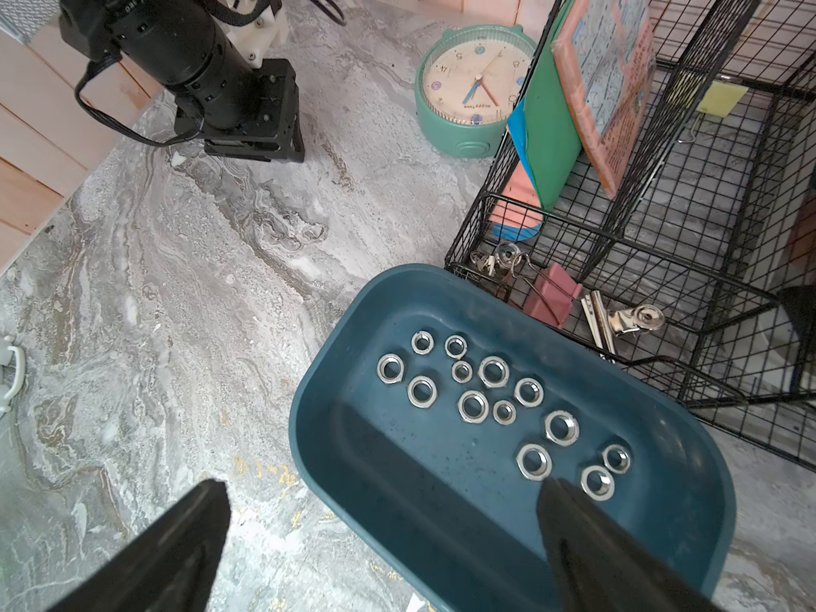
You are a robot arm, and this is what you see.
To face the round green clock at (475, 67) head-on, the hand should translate 9 cm right and 13 cm up.
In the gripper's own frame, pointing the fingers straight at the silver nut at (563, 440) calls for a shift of 13 cm right and 11 cm down.
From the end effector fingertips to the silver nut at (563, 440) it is 21 cm.
